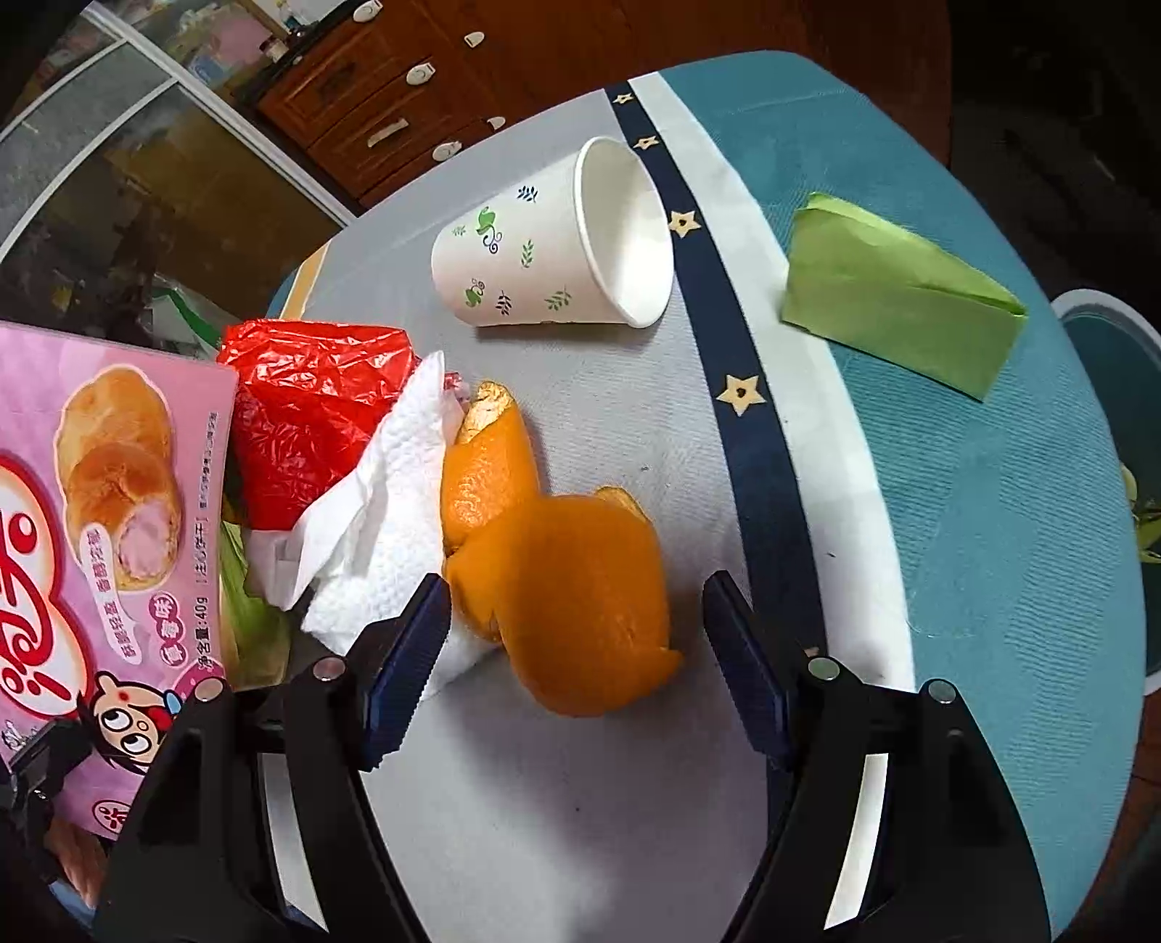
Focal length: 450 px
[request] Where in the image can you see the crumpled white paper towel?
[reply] x=378, y=523
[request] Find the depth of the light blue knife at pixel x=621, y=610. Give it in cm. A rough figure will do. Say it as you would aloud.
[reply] not visible
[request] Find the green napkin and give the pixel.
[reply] x=900, y=291
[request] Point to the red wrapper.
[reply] x=305, y=421
